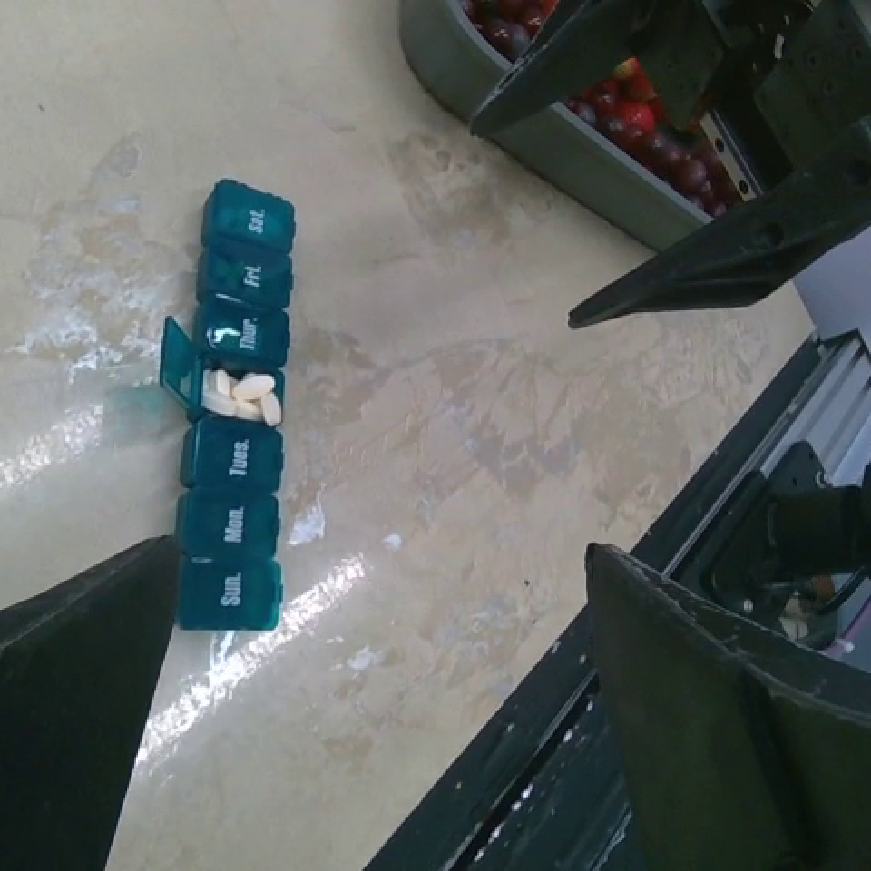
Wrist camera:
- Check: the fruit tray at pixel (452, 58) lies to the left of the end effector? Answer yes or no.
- No
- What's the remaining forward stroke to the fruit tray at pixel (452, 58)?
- 35.2 centimetres
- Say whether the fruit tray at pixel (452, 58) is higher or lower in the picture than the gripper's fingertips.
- Higher
